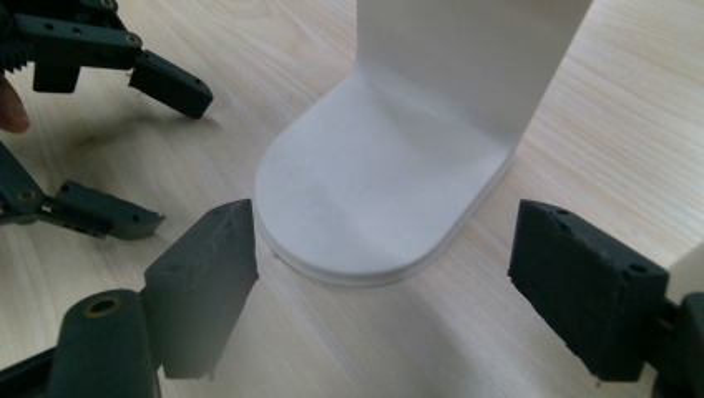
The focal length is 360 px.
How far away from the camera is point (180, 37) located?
268 millimetres

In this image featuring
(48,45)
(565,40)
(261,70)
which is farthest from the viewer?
(261,70)

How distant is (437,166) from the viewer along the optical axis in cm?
17.9

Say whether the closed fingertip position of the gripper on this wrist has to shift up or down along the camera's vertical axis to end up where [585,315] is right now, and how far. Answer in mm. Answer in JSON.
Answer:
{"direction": "down", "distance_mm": 18}

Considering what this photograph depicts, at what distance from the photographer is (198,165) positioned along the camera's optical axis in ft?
0.66

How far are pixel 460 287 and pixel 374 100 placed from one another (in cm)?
11.3

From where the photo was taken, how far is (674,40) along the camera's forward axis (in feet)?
0.80

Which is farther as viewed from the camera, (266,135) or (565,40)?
(266,135)

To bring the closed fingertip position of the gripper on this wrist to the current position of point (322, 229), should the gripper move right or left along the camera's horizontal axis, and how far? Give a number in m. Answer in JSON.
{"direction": "left", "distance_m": 0.022}

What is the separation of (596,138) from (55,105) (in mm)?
330

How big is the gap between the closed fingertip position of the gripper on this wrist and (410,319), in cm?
5.9

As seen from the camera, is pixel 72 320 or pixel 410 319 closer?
pixel 72 320

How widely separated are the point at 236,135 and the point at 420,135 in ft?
0.35

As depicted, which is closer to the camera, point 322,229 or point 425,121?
point 322,229

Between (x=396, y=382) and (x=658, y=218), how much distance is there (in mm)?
147

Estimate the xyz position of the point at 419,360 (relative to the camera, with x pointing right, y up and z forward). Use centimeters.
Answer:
(2.7, -6.4, 14.1)

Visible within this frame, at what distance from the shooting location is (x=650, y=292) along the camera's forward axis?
2.51 inches

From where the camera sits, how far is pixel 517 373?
0.14 meters

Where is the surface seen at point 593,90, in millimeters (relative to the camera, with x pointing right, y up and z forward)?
(149, 67, 220)

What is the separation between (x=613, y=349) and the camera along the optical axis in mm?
68

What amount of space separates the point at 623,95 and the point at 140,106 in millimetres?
299

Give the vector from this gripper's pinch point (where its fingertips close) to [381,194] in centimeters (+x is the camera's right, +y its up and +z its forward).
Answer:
(0.5, 0.8, 6.0)

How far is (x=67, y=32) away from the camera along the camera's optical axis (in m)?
0.17

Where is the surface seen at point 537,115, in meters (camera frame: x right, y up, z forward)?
(0.109, 0.049, 0.210)

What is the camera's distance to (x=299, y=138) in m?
0.20

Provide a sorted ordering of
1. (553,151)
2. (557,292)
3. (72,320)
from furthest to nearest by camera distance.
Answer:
1. (553,151)
2. (557,292)
3. (72,320)

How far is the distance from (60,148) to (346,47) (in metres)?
0.19
